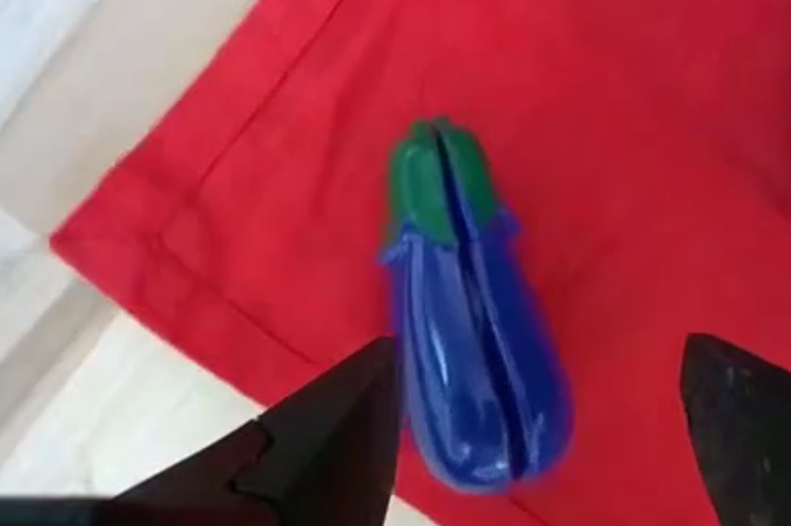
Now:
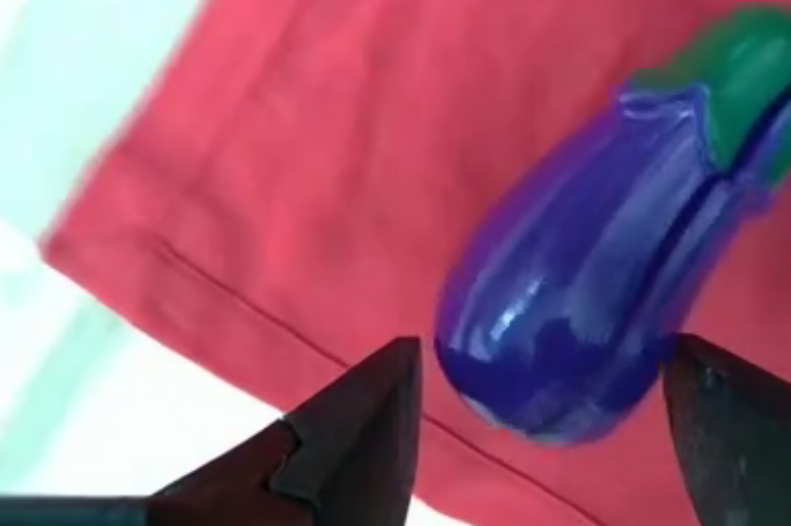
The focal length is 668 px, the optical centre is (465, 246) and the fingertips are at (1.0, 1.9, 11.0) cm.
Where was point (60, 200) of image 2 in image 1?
[76, 201]
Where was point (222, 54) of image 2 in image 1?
[224, 97]
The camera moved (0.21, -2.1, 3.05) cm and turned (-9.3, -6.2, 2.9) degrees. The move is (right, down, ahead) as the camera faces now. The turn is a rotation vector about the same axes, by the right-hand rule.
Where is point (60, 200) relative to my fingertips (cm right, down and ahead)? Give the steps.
Same point in image 1: (76, 201)
Lens distortion: small
With the camera's turn undone = (76, 201) rotated by (9.3, 6.2, -2.9) degrees = (156, 113)
Shift in x = 156 - 60 = 96 px
Pixels from centre = 156 - 465 = -309 px
Depth = (focal length × move right - pixels from centre × move ahead) / shift = (668 × 0.21 - (-309) × 3.05) / 96 = (140.28 - (-942.45)) / 96 = 1082.73 / 96 = 11.3 cm
Right of the camera = (x - centre x) × depth / focal length = (60 - 465) × 11.3 / 668 = -6.9 cm
Down from the camera = (y - centre y) × depth / focal length = (200 - 246) × 11.3 / 668 = -0.8 cm
From the fingertips = (right, down, depth) - fingertips = (-6.9, -0.8, 11.3) - (1.0, 1.9, 11.0) = (-7.9, -2.7, 0.3) cm
Would closing now pinch that exact spot? no
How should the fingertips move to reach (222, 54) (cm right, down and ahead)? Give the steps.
Same point in image 1: (224, 97)
Lens distortion: small
With the camera's turn undone = (224, 97) rotated by (9.3, 6.2, -2.9) degrees = (283, -4)
Shift in x = 283 - 222 = 61 px
Pixels from centre = 283 - 465 = -182 px
Depth = (focal length × move right - pixels from centre × move ahead) / shift = (668 × 0.21 - (-182) × 3.05) / 61 = (140.28 - (-555.1)) / 61 = 695.38 / 61 = 11.4 cm
Right of the camera = (x - centre x) × depth / focal length = (222 - 465) × 11.4 / 668 = -4.1 cm
Down from the camera = (y - centre y) × depth / focal length = (54 - 246) × 11.4 / 668 = -3.3 cm
From the fingertips = (right, down, depth) - fingertips = (-4.1, -3.3, 11.4) - (1.0, 1.9, 11.0) = (-5.1, -5.2, 0.4) cm
Would closing now pinch that exact spot? no
